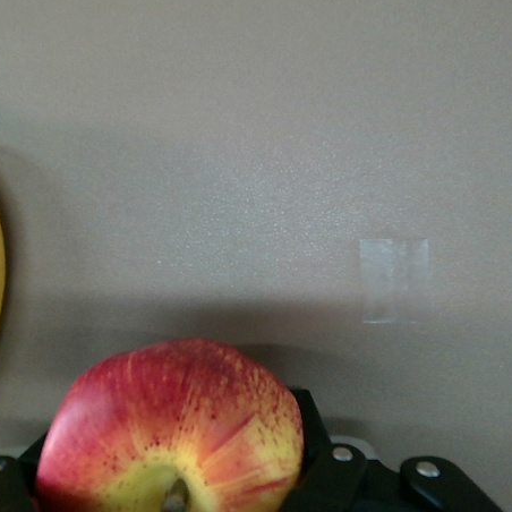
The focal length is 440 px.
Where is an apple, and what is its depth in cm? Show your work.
Location: (175, 426)
Endpoints: (51, 424), (300, 424)
Size in pixels = 300 - 51 = 249 px
Real size ~ 6.2 cm
Distance from the camera = focal length * real size / size in pixels = 440 * 6.2 / 249 = 11.0 cm
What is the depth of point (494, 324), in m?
0.15
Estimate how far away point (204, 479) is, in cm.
9.8
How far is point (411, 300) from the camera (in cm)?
15.4
